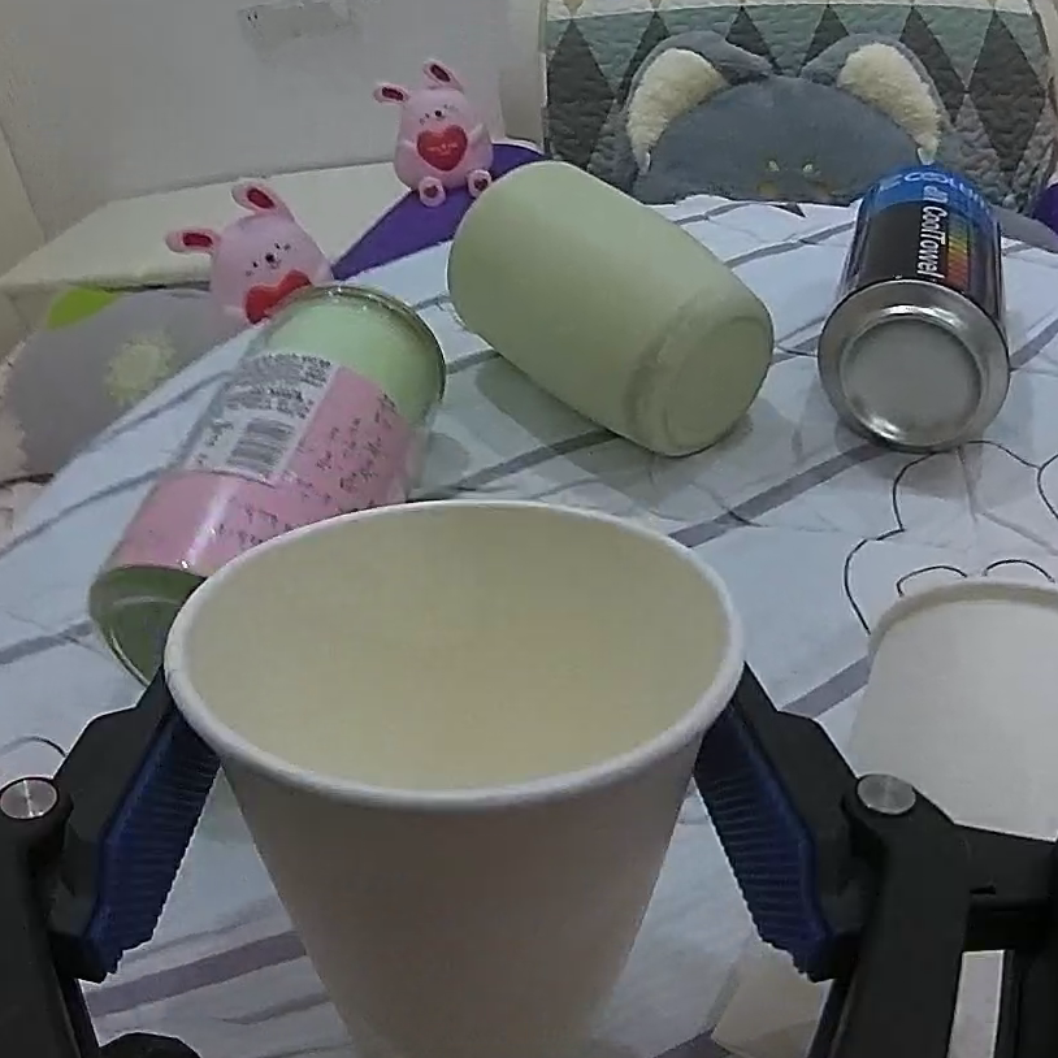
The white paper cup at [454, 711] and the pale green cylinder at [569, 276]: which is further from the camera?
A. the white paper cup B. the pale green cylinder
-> B
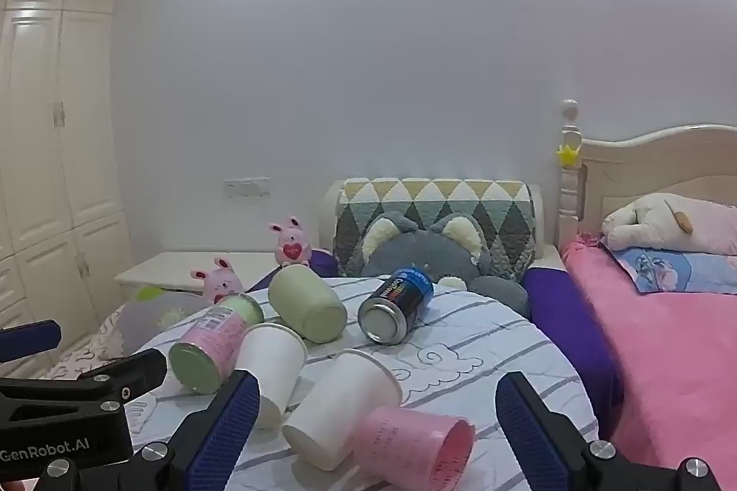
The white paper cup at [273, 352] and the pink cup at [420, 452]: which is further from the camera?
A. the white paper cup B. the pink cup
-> A
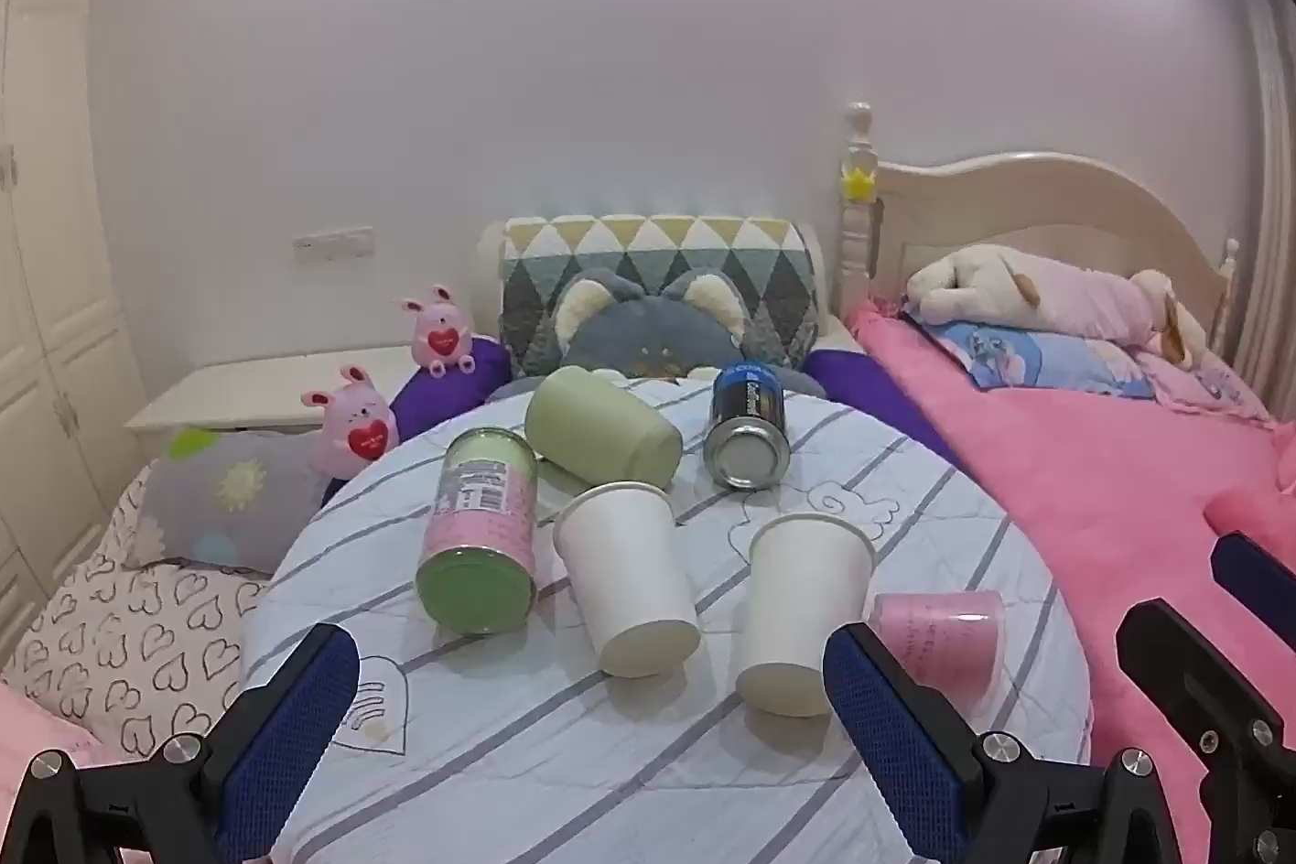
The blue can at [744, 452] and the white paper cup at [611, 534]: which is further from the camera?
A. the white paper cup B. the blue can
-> B
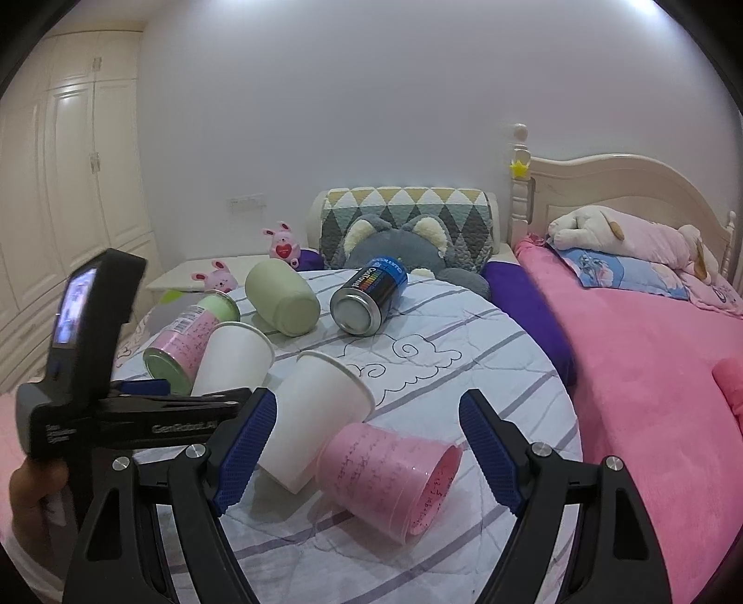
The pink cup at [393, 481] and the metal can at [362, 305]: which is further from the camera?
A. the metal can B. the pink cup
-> A
